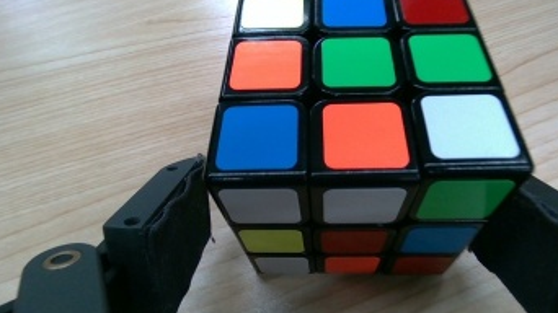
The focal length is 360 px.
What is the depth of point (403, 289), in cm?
10.4
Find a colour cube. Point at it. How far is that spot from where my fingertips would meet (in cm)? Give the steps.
Where the fingertips would meet: at (331, 179), depth ≈ 11.2 cm
Colour cube: at (367, 162), depth ≈ 5.8 cm
Ahead = object depth - fingertip depth = 5.8 - 11.2 = -5.4 cm
Right of the fingertips ≈ 0.1 cm
Down from the fingertips ≈ -0.4 cm
Total distance = √(ahead² + right² + down²) = √((-5.4)² + 0.1² + (-0.4)²) = 5.4 cm
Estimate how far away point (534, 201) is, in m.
0.07
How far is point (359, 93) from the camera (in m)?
0.07
